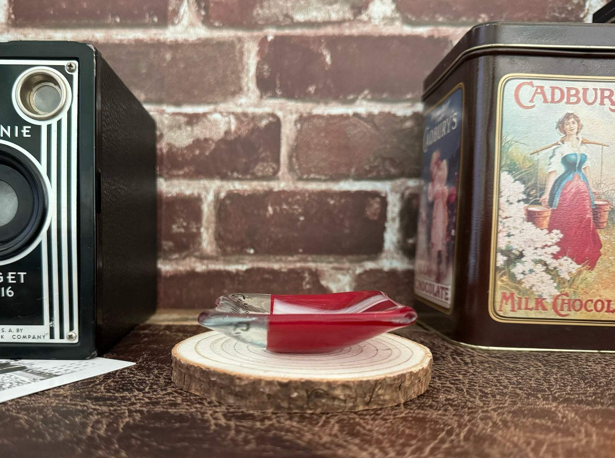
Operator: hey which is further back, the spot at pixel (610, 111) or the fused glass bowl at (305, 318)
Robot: I think the spot at pixel (610, 111).
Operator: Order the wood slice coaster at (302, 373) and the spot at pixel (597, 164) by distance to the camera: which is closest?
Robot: The closer one is the wood slice coaster at (302, 373).
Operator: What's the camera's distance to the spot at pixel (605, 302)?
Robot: The camera is 350 mm from the spot at pixel (605, 302).
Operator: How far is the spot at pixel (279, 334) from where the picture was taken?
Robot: Estimated at 286 mm.
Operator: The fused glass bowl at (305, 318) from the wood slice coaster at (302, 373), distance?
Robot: Around 22 mm.
